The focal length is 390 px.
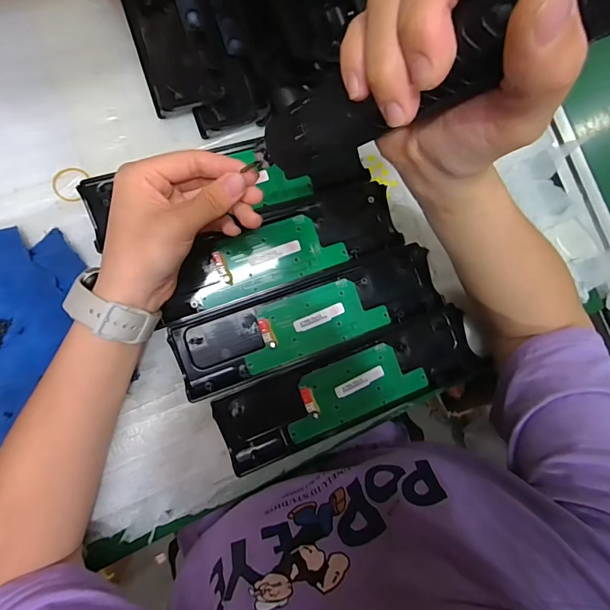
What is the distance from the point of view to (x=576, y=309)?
1.063ft

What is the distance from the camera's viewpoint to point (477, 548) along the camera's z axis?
0.745 feet

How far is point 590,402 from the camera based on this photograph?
269 mm

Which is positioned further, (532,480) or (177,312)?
(177,312)

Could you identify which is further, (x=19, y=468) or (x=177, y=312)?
(x=177, y=312)

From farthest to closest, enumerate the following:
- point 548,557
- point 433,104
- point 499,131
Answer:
point 548,557 → point 433,104 → point 499,131

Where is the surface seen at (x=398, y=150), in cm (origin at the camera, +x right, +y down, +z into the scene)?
(4.7, -7.8, 20.0)

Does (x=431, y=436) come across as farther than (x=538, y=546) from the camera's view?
Yes

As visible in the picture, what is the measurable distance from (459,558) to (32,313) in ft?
1.171

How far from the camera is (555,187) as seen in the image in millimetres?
418

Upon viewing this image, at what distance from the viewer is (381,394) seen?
36.7 centimetres

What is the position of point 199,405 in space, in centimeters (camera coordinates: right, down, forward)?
(-9.5, 8.9, 35.3)

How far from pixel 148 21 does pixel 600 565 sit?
49.3cm

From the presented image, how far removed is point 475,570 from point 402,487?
2.67 inches

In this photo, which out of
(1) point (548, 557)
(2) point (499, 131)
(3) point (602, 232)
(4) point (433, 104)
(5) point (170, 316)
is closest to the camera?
(2) point (499, 131)

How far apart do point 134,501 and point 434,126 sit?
1.188 ft

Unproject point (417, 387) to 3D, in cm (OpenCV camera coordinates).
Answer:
(10.7, 7.9, 37.5)

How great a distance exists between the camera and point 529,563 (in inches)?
8.40

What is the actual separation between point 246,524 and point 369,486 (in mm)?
99

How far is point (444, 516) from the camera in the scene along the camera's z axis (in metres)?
0.251

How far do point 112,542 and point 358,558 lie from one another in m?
0.219

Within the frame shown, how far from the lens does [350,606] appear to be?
8.75 inches

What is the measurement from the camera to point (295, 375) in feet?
1.164
